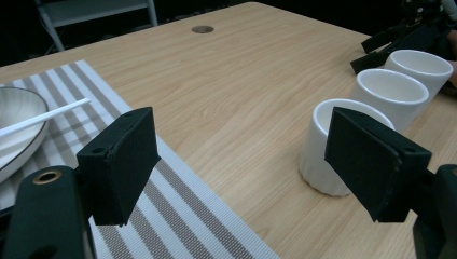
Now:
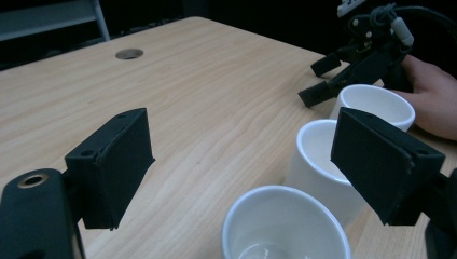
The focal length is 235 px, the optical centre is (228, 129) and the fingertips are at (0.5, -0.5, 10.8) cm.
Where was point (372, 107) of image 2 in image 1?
[417, 66]
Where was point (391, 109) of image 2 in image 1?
[434, 67]
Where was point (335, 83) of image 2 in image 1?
[385, 52]
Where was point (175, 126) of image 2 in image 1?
[249, 81]
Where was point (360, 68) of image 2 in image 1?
[409, 38]
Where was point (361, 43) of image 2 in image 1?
[411, 21]
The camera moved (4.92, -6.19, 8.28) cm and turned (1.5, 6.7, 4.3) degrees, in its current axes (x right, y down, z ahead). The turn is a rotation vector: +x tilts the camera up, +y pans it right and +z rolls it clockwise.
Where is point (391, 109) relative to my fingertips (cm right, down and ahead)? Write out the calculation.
Match in image 1: (434, 67)
Lens distortion: small
With the camera's turn undone = (434, 67) rotated by (-1.5, -6.7, -4.3) degrees = (384, 66)
Parallax in y = 66 - 109 = -43 px
Pixels from centre = 66 - 129 = -63 px
Depth = (focal length · move down - pixels from centre · move ahead) / parallax = (235 · (-6.19) - (-63) · 8.28) / (-43) = (-1454.65 - (-521.64)) / (-43) = -933.01 / (-43) = 21.7 cm
Right of the camera ≈ 15.3 cm
Down from the camera ≈ -1.9 cm
From the fingertips = (right, down, depth) - fingertips = (15.3, -1.9, 21.7) - (0.5, -0.5, 10.8) = (14.8, -1.4, 10.9) cm
Is that point where the fingertips would close? no
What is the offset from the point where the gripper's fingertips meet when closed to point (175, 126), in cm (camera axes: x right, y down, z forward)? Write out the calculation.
Match in image 1: (249, 81)
Lens distortion: small
With the camera's turn undone = (249, 81) rotated by (-1.5, -6.7, -4.3) degrees = (218, 87)
Parallax in x = 218 - 175 = 43 px
Pixels from centre = 218 - 228 = -10 px
Depth = (focal length · move right - pixels from centre · move ahead) / parallax = (235 · 4.92 - (-10) · 8.28) / 43 = (1156.2 - (-82.8)) / 43 = 1239 / 43 = 28.8 cm
Right of the camera = (x - centre x) · depth / focal length = (175 - 228) · 28.8 / 235 = -6.5 cm
Down from the camera = (y - centre y) · depth / focal length = (126 - 129) · 28.8 / 235 = -0.4 cm
From the fingertips = (right, down, depth) - fingertips = (-6.5, -0.4, 28.8) - (0.5, -0.5, 10.8) = (-7.0, 0.1, 18.0) cm
Is that point where the fingertips would close? no
